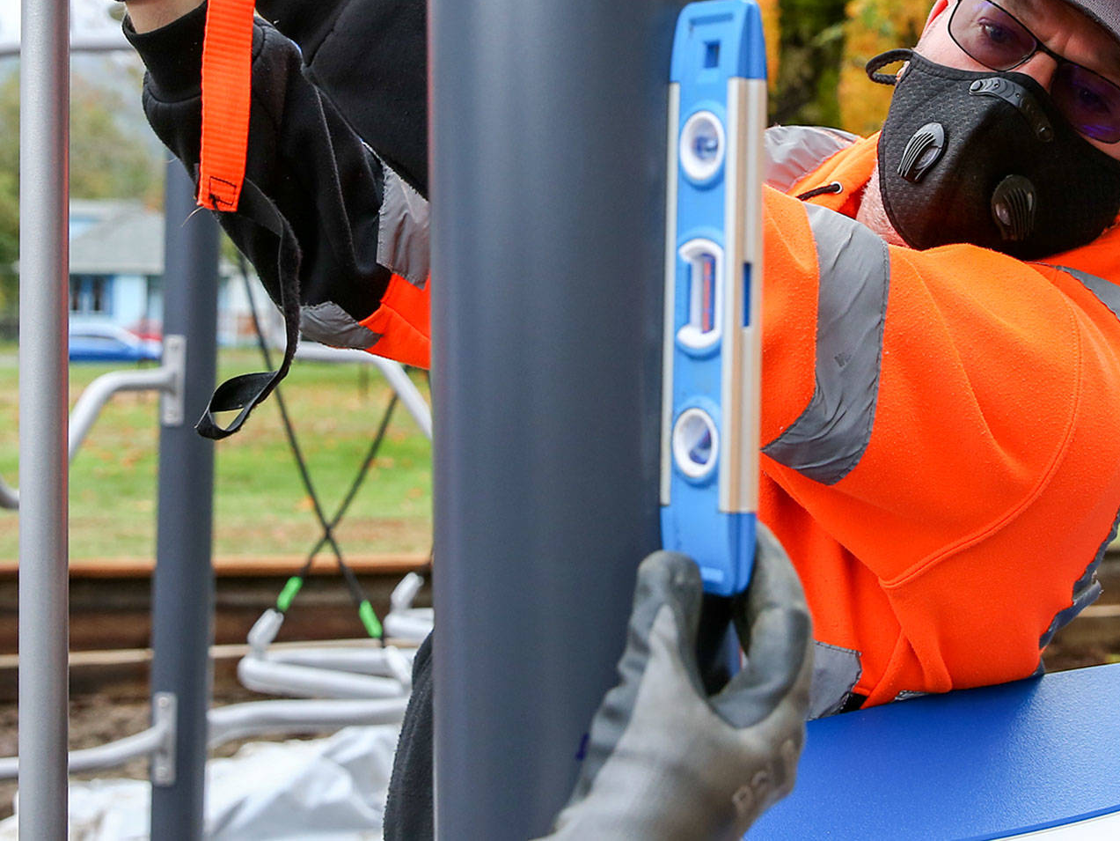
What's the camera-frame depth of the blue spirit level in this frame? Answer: 0.665 meters.
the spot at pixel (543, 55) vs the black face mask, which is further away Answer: The black face mask.
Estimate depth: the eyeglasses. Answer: 1.200 meters.
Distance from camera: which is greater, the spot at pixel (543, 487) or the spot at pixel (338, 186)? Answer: The spot at pixel (338, 186).
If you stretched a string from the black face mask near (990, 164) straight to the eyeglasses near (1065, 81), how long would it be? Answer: 0.090 meters.
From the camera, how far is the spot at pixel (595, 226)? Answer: 0.676 meters.
